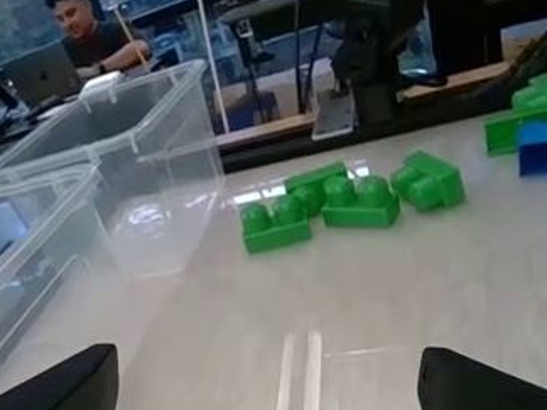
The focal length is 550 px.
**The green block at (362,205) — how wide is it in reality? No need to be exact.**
About 4 cm

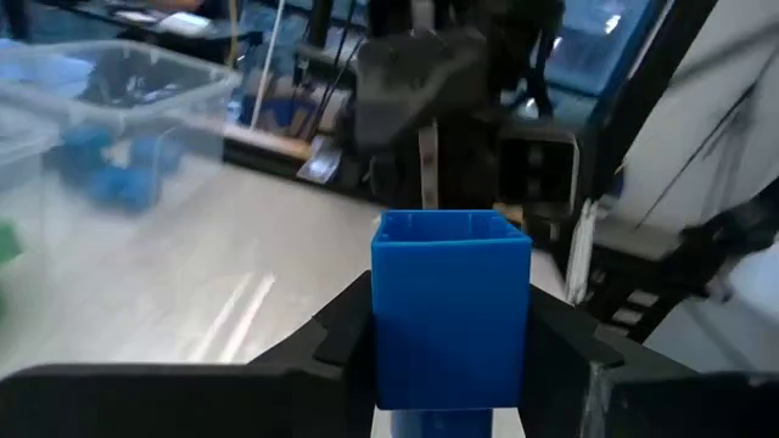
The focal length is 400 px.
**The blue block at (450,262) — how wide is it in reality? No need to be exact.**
About 3 cm

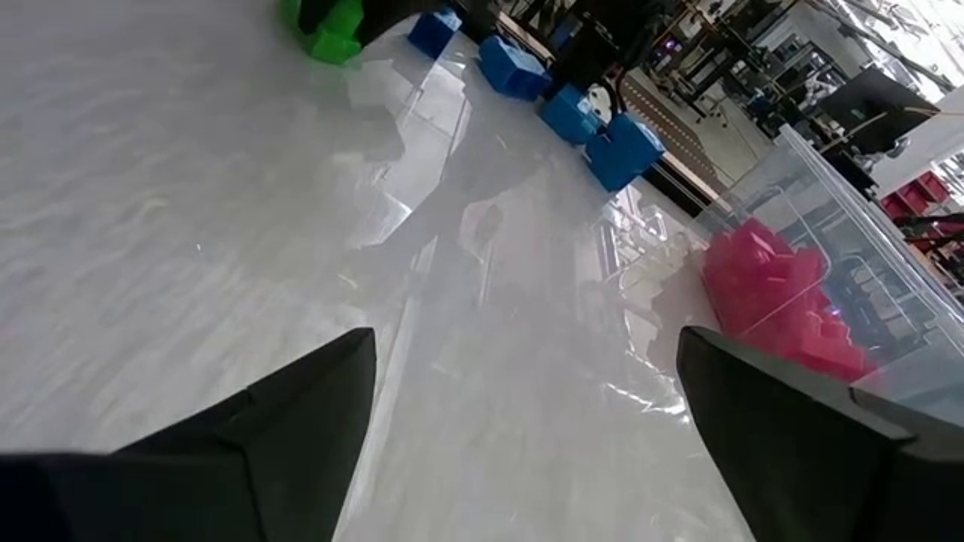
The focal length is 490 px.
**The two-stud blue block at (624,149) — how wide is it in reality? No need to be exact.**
About 7 cm

